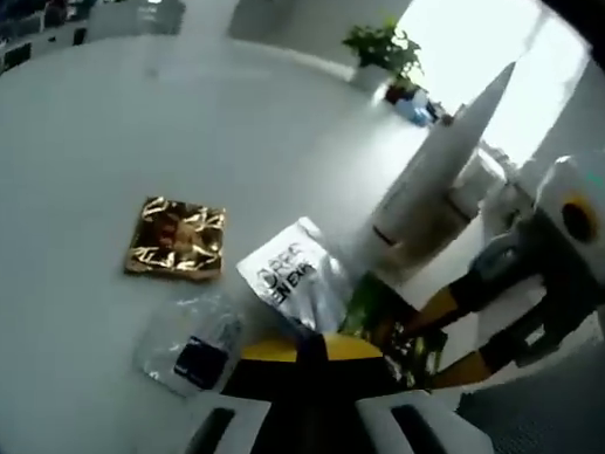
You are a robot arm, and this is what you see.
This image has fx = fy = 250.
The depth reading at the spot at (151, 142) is 20.0 cm.
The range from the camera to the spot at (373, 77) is 83.9 cm.
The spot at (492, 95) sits 9.0 cm from the camera.
